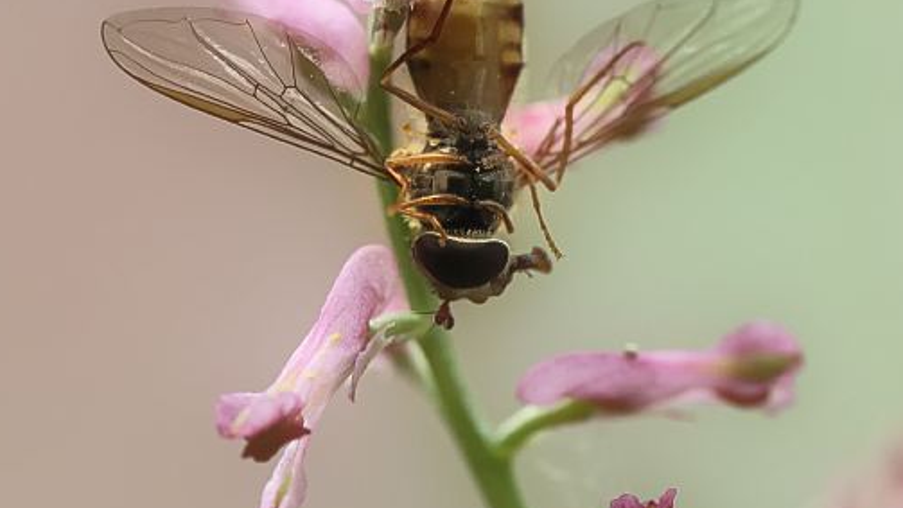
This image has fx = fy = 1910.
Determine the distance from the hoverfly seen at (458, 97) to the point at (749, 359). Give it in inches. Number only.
0.6
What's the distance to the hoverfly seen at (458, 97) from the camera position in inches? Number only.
2.5
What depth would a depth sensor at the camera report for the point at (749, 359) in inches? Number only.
2.8
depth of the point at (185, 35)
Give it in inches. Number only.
2.4
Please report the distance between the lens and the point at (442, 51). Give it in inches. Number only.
2.5
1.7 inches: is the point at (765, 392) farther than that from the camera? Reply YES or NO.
YES
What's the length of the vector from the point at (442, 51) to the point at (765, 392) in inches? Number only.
0.7
